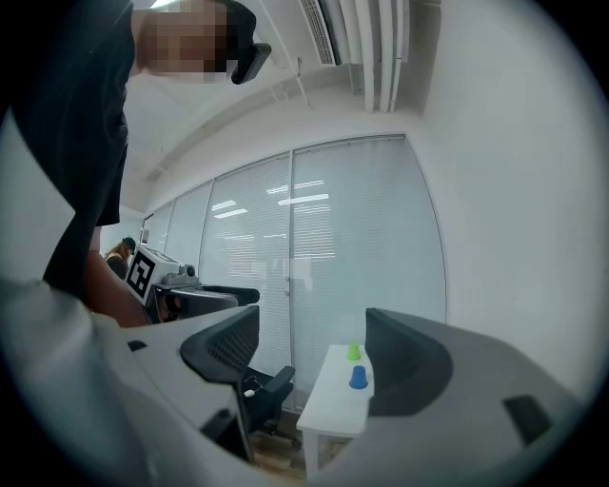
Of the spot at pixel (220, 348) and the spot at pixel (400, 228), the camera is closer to the spot at pixel (220, 348).
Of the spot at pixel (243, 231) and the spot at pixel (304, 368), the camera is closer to the spot at pixel (304, 368).
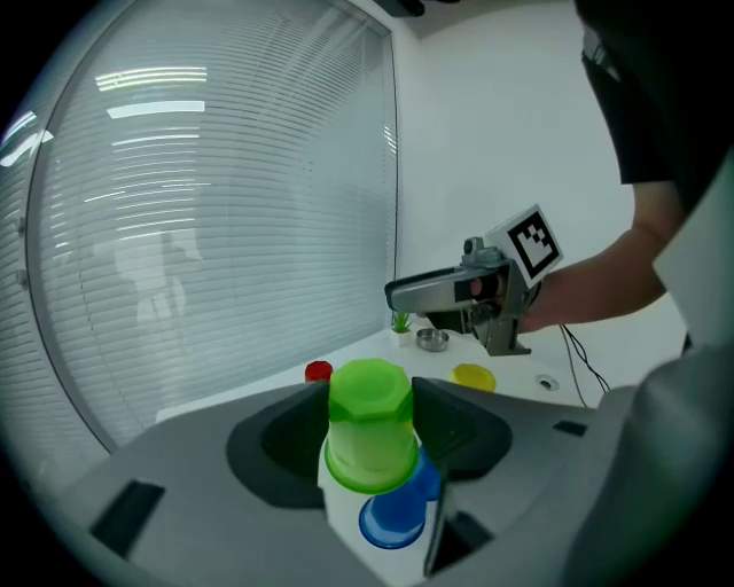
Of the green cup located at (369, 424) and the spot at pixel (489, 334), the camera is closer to the green cup located at (369, 424).
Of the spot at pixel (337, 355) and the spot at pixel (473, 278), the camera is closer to the spot at pixel (473, 278).
